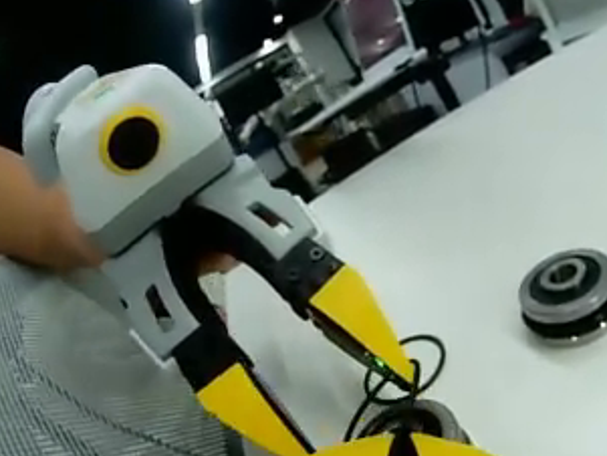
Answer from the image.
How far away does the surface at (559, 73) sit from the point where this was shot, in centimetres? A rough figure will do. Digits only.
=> 52
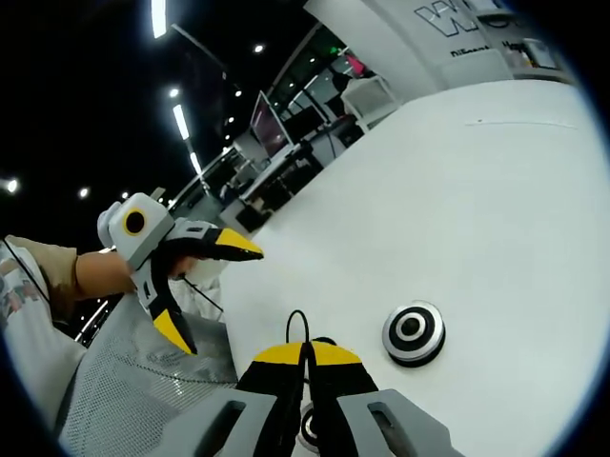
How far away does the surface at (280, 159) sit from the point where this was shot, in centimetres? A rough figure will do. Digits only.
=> 62
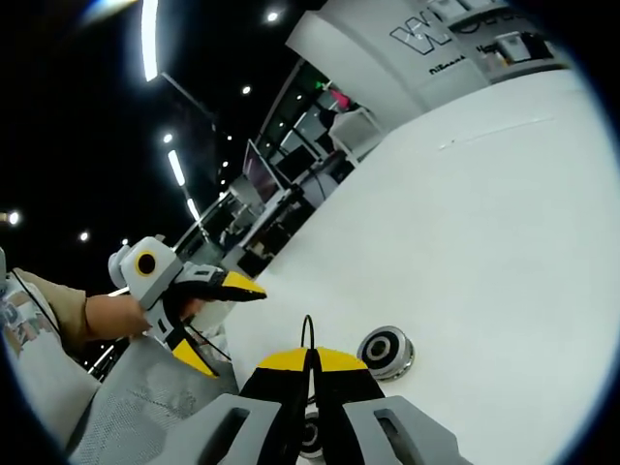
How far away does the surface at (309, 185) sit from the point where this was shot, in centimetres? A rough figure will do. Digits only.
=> 201
